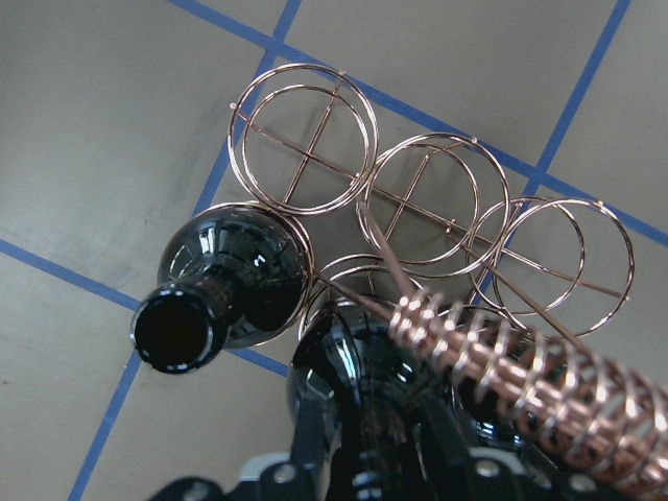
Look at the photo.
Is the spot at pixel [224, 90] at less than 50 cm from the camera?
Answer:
yes
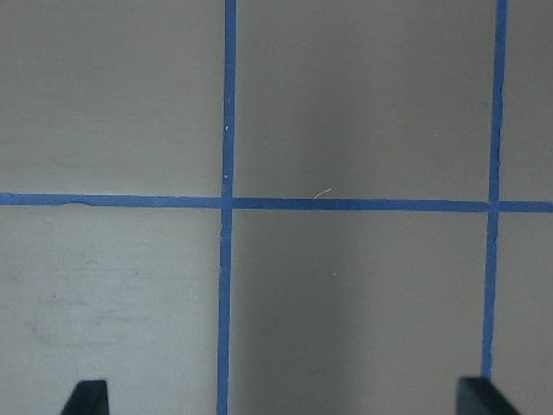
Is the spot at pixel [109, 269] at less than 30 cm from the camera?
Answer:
no
